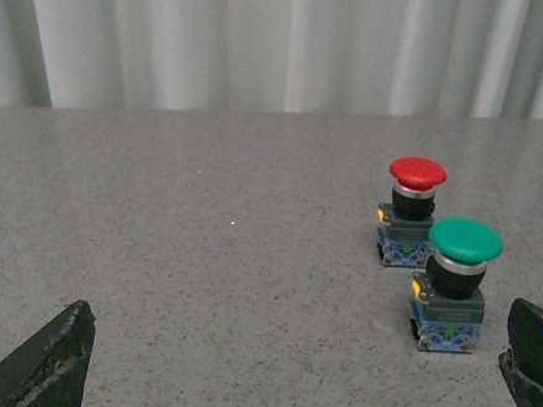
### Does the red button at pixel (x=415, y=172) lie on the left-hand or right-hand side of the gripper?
right

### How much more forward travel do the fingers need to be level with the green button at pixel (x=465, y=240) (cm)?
13.6 centimetres

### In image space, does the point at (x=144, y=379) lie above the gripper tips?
no

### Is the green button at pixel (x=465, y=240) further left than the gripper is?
no

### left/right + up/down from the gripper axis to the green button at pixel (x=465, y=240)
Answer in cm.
right by 10.4 centimetres, down by 7.6 centimetres

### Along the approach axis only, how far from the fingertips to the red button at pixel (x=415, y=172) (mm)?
226 millimetres

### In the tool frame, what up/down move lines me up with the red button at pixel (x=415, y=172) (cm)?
down by 8.1 centimetres

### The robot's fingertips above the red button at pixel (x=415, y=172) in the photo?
no

